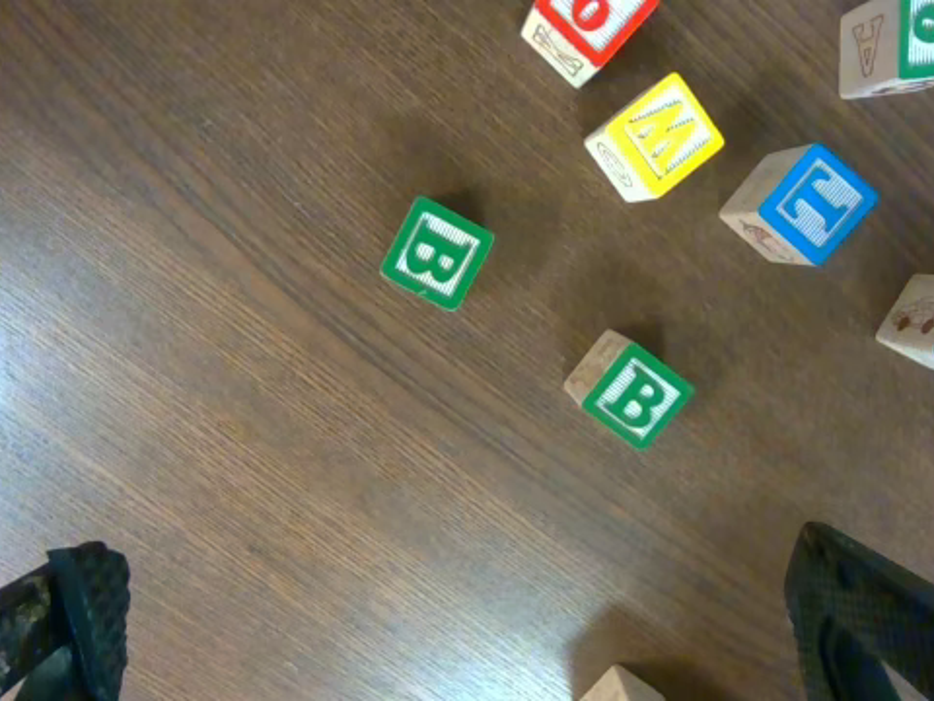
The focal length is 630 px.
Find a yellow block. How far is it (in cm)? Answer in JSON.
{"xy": [654, 135], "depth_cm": 21.0}
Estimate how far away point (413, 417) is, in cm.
25.8
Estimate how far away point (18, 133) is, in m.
0.238
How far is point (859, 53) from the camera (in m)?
0.224
